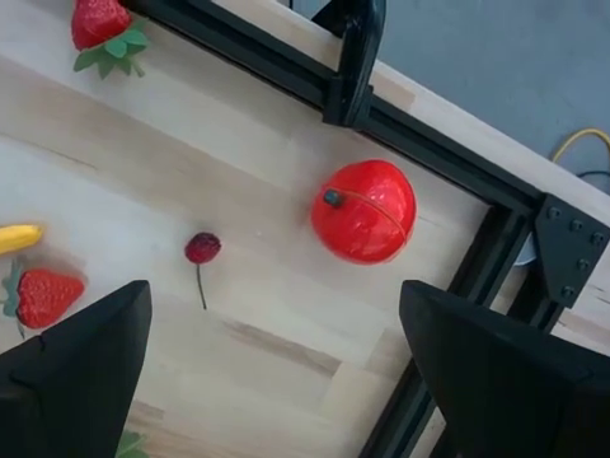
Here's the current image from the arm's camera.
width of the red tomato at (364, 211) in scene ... 5.7 centimetres
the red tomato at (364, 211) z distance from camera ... 21.9 centimetres
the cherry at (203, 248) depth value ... 23.9 centimetres
